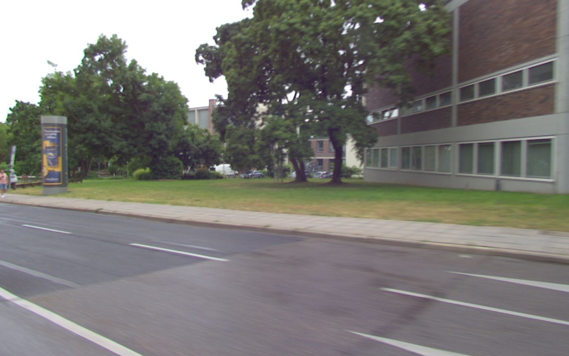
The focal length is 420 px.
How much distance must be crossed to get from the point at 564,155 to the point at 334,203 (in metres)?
8.77

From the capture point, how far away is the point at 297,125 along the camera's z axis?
20.6m

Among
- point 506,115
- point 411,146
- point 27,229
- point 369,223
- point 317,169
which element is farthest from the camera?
point 317,169

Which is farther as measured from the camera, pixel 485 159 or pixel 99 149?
pixel 99 149

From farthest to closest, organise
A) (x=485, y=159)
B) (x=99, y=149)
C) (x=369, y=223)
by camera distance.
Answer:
(x=99, y=149) → (x=485, y=159) → (x=369, y=223)

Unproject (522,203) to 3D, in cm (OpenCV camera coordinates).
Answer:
(665, 68, 1226)

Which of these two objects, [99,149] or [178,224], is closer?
[178,224]

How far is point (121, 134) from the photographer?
3856 centimetres

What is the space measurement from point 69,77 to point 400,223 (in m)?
36.5

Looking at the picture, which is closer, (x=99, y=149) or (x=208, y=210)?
(x=208, y=210)

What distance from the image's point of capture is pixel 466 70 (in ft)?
71.7

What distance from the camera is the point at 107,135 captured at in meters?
37.8

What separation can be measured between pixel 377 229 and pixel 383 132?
24038 millimetres

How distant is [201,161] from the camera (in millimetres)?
47541

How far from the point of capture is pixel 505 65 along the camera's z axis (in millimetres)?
18905

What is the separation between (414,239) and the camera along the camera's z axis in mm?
8607

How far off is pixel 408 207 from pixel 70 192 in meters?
21.2

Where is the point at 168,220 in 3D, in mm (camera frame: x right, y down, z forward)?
(-3760, 1346, 13499)

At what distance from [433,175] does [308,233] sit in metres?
17.1

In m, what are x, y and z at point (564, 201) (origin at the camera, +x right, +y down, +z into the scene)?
(7.72, 0.64, 12.19)

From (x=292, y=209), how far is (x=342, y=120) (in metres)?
7.48

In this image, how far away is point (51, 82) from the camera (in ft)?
119

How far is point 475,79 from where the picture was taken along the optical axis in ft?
69.5
